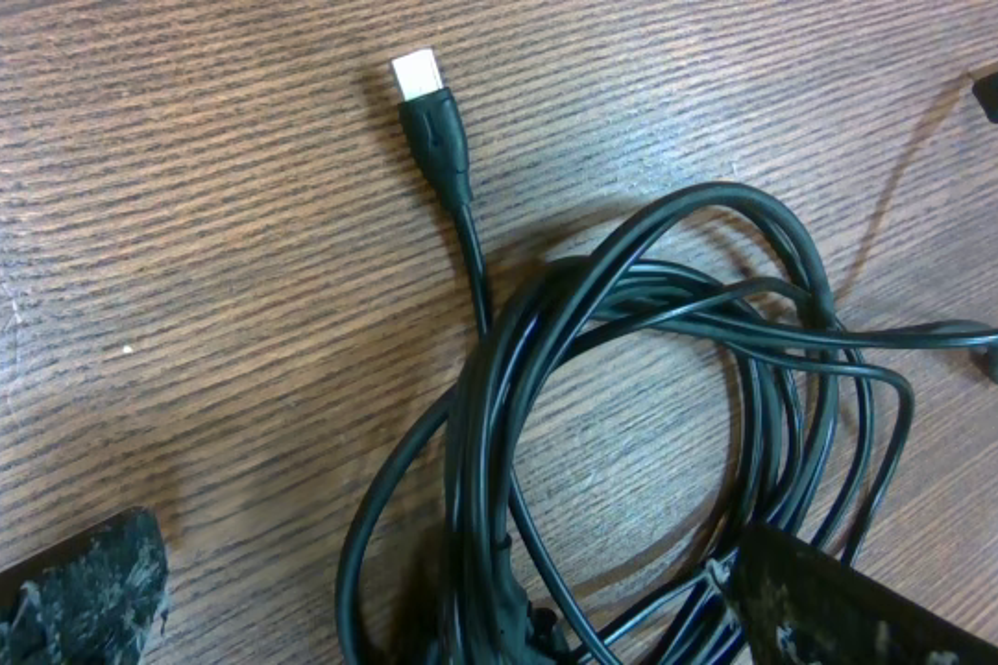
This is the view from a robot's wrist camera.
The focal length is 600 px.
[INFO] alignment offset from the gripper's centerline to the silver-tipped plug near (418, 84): 6 millimetres to the left, 65 millimetres up.
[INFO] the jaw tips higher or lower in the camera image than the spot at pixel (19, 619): Higher.
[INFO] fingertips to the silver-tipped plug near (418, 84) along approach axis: 46 millimetres.
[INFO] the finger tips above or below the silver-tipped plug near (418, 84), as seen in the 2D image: Below.
